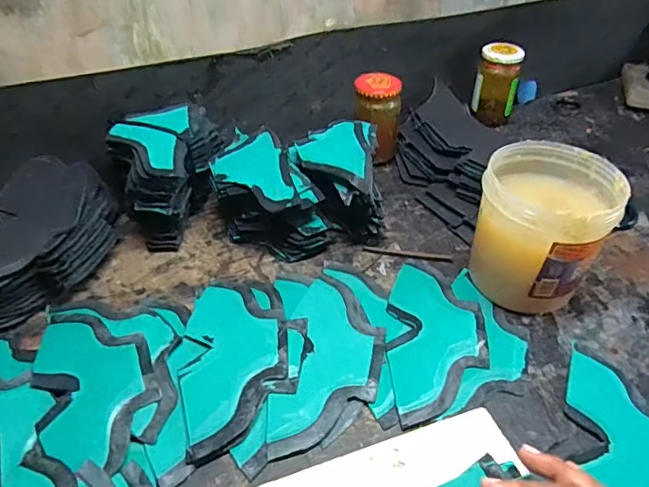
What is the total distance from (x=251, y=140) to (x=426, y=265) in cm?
24.9

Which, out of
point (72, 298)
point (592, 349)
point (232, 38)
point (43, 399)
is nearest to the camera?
point (43, 399)

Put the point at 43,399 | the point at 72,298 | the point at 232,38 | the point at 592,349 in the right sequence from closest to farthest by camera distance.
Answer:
1. the point at 43,399
2. the point at 592,349
3. the point at 72,298
4. the point at 232,38

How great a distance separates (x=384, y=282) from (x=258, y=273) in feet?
0.444

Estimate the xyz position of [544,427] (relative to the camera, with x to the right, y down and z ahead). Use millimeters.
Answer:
(178, 149, 402)

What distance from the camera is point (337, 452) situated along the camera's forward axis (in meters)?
0.391

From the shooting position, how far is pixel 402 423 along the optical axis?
0.405 m

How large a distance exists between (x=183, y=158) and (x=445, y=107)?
15.45 inches

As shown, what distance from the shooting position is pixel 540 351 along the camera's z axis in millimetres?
461

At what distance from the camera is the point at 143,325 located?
47.9 centimetres

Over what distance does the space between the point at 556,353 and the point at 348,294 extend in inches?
8.00

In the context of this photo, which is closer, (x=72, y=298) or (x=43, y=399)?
(x=43, y=399)

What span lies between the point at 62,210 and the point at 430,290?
0.376m

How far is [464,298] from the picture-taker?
0.509m

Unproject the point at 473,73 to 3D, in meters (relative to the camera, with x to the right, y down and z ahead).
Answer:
(0.231, -0.262, 0.787)

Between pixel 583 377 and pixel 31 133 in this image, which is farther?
pixel 31 133

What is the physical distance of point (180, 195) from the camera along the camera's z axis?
565 millimetres

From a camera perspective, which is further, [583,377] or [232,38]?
[232,38]

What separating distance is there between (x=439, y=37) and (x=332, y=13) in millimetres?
180

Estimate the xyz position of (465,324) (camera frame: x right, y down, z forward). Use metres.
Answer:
(0.134, 0.077, 0.478)

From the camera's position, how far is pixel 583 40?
0.885 m

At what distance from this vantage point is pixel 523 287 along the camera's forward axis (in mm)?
476

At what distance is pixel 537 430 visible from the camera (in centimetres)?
40.0
